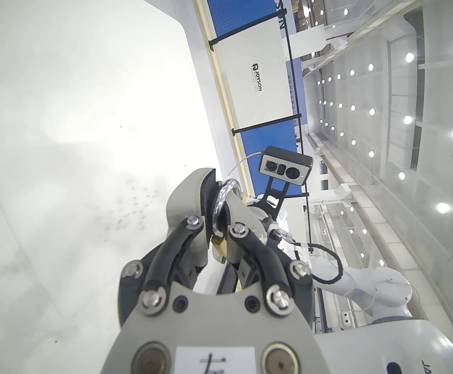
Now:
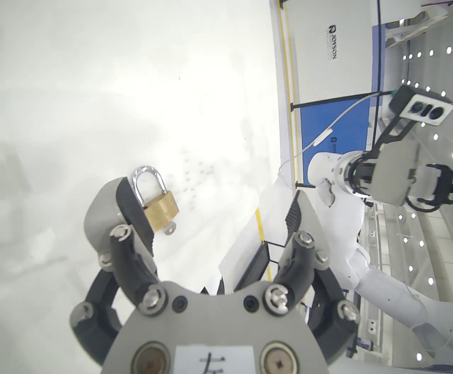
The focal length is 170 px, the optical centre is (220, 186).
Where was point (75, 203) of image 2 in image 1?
[41, 231]
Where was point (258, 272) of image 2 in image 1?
[229, 291]
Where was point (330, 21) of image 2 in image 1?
[253, 60]
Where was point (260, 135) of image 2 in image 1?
[198, 161]
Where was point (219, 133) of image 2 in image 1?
[160, 164]
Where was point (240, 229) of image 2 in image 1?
hidden
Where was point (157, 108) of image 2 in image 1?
[104, 150]
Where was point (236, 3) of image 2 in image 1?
[162, 63]
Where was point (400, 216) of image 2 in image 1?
[341, 212]
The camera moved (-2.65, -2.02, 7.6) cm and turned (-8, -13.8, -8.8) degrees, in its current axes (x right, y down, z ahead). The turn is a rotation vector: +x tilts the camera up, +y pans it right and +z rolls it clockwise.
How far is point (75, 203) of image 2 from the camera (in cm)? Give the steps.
Same point in image 1: (41, 231)
Lens distortion: too large to triangulate
Depth ≈ 14.2 cm
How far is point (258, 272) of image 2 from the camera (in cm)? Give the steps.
Same point in image 1: (229, 291)
Lens distortion: small
Without the rotation = (229, 291) rotated by (8, 13.8, 8.8) degrees = (255, 266)
Parallax in y = 266 - 272 = -6 px, too small to triangulate
Depth ≈ 208.0 cm
